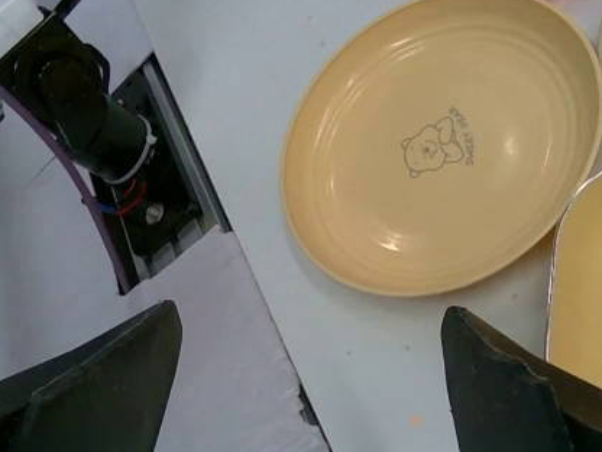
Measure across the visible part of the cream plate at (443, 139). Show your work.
Physical span ≈ 19.6 cm
Edge pixels: (320, 265), (566, 18)
Span in pixels = √((566 − 320)² + (265 − 18)²) = 349 px
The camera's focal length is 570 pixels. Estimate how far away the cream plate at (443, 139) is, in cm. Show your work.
Distance = focal length × physical span ÷ span in pixels = 570 × 19.6 ÷ 349 = 32.0 cm
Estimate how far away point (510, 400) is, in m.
0.10
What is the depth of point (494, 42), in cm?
34.7
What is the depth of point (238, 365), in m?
0.38
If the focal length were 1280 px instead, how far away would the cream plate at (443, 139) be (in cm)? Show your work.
Distance = focal length × physical span ÷ span in pixels = 1280 × 19.6 ÷ 349 = 71.9 cm
